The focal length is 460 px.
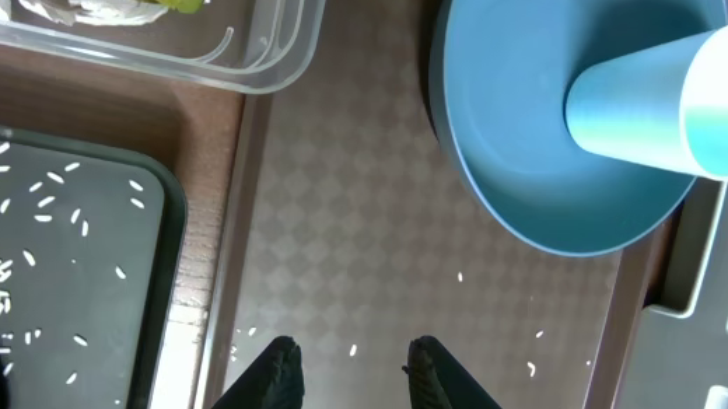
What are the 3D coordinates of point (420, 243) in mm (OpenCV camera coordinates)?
(34, 23, 274)

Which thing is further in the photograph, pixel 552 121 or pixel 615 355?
pixel 615 355

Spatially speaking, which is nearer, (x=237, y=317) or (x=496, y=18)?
(x=237, y=317)

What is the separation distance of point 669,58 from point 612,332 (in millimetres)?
207

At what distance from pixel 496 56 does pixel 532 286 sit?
15.3 centimetres

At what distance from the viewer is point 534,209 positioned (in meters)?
0.284

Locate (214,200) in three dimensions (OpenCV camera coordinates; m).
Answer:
(-0.075, -0.002, 0.226)

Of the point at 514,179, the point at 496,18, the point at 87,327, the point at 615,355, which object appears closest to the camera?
the point at 87,327

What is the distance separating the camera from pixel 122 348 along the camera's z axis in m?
0.219

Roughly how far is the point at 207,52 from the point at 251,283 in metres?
0.118

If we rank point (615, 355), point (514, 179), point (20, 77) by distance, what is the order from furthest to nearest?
point (615, 355) > point (514, 179) > point (20, 77)

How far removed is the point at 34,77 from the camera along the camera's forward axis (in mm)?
191

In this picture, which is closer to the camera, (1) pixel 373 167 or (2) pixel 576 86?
(1) pixel 373 167

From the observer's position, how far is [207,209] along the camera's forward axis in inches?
8.86

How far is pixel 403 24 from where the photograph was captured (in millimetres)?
250

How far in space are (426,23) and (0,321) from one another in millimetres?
258

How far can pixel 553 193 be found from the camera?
296 mm

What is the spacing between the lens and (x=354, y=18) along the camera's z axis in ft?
0.784

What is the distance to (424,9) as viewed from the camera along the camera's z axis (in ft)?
0.831

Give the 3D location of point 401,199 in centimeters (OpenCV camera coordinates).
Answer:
(2.1, -0.3, 26.4)

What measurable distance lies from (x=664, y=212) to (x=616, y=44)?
0.111 m

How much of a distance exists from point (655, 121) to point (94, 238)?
10.90 inches

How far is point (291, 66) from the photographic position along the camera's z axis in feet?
0.453
